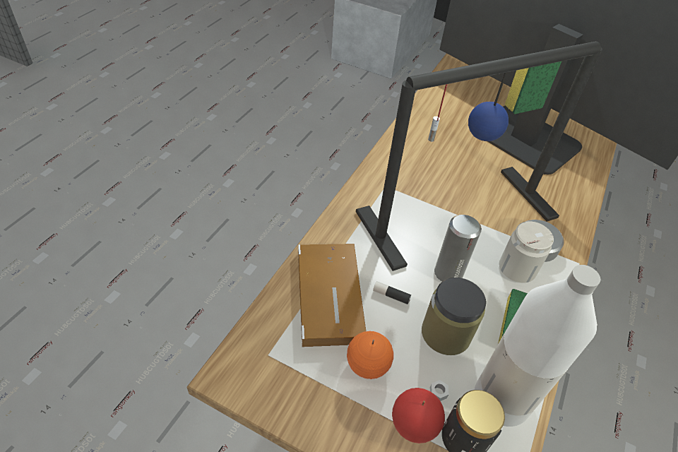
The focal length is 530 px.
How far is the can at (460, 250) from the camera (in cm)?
87.2
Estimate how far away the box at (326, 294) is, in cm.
89.2
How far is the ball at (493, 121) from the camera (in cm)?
84.8
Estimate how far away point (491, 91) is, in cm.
139.5
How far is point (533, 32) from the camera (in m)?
1.11
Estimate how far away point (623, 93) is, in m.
1.04
